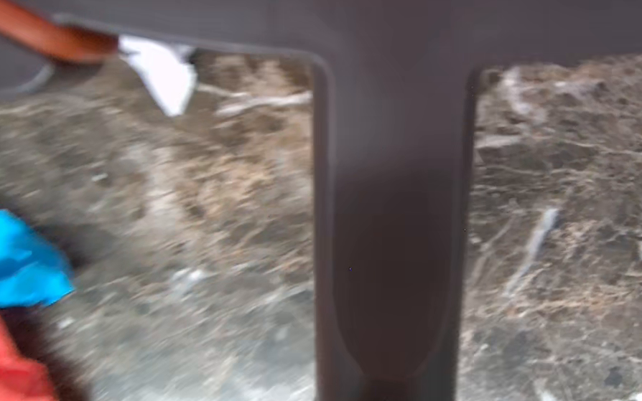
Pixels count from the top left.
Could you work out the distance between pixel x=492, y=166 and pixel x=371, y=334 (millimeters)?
Close to 158 millimeters.
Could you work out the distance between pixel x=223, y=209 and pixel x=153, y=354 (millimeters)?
Close to 68 millimeters.
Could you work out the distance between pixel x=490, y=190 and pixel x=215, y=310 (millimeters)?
Close to 129 millimeters.
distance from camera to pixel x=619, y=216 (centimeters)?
It's about 19.6 centimeters away.
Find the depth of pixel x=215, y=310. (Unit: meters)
The depth is 0.219 meters.
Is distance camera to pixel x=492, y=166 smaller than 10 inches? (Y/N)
Y
